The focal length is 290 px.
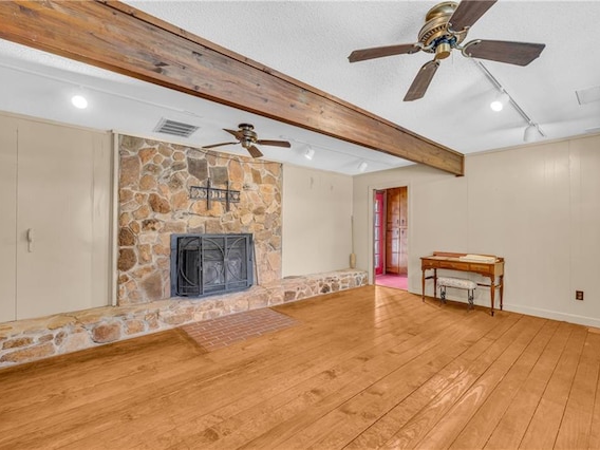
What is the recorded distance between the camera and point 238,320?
3.72 m

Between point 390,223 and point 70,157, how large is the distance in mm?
6535

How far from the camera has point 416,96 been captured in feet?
6.49

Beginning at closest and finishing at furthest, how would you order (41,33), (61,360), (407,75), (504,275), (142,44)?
(41,33) < (142,44) < (407,75) < (61,360) < (504,275)

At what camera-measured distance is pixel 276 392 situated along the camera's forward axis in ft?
7.08

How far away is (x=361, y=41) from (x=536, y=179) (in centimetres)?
345

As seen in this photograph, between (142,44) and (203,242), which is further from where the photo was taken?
(203,242)

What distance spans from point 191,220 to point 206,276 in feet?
2.65

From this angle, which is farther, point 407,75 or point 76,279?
point 76,279

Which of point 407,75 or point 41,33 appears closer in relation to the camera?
point 41,33

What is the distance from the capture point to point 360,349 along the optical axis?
2850 mm

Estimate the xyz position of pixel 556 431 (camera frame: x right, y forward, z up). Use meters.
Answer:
(1.57, 1.66, -1.26)

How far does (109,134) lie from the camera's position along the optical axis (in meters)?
3.58

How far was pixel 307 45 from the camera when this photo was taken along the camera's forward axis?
72.9 inches

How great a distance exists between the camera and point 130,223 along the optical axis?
363 centimetres

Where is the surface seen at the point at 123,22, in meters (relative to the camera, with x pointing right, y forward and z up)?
(-0.95, 1.60, 1.09)

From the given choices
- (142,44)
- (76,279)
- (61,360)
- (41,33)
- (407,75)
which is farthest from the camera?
(76,279)

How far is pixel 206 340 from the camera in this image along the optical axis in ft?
10.3

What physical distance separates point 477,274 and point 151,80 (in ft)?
15.1

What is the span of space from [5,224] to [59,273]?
26.3 inches

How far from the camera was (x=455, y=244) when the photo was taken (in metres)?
4.50

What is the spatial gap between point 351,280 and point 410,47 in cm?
458

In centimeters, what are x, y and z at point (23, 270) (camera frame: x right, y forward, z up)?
(-283, 311, -47)
